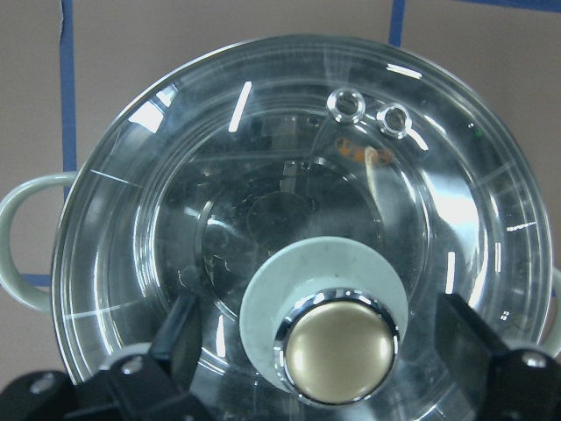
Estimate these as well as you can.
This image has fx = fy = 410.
the spot at (27,261) camera distance: 12.4 inches
the spot at (191,25) z distance from camera: 11.7 inches
farther item, the spot at (47,29) vs the spot at (469,342): the spot at (47,29)
range the spot at (191,25) to the spot at (512,347): 11.2 inches
